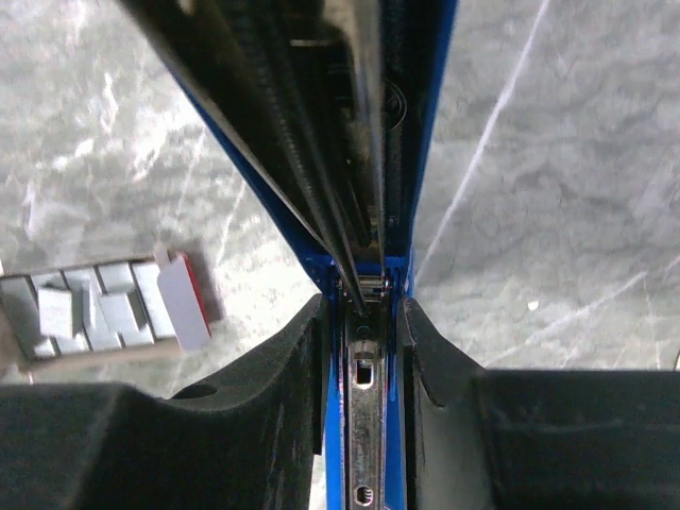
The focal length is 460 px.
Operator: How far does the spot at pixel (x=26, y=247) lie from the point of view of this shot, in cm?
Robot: 18.9 centimetres
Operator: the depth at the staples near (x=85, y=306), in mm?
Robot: 188 millimetres
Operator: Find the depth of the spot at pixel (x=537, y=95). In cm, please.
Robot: 15.7 centimetres
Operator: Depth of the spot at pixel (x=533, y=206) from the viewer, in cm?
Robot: 16.9 centimetres
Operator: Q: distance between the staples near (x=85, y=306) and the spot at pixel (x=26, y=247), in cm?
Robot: 3.2 centimetres
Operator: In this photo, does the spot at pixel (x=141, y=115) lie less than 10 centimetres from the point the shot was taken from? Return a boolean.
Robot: False
